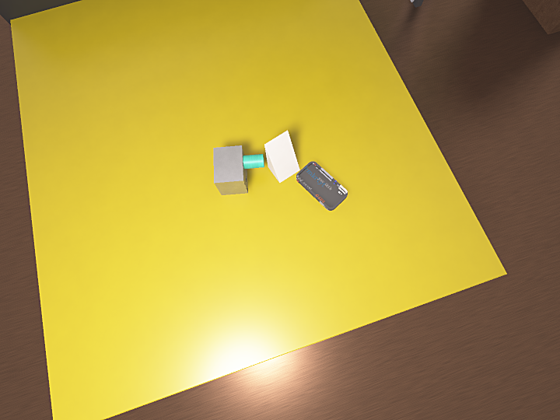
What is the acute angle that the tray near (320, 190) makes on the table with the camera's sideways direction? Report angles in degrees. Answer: 46
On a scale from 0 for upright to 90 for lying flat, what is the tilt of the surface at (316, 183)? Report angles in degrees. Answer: 90
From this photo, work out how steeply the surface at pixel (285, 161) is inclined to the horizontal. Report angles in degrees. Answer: 66
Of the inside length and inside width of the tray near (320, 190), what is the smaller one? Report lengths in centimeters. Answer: 5.7
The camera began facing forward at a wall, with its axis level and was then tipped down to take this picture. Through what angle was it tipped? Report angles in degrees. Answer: 73
